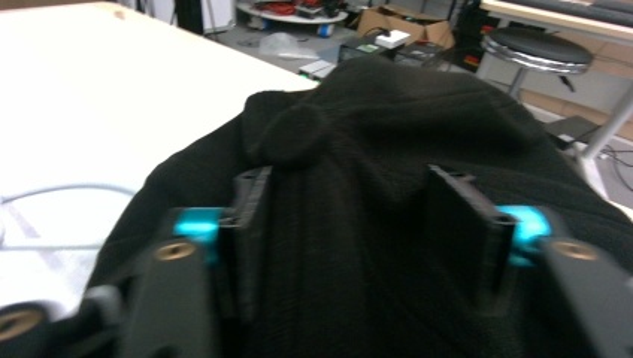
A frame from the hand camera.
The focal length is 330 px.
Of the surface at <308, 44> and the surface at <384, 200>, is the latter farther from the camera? No.
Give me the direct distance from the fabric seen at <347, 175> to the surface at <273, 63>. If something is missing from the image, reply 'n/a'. About 216.1 cm.
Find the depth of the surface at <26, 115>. About 25.7 cm.
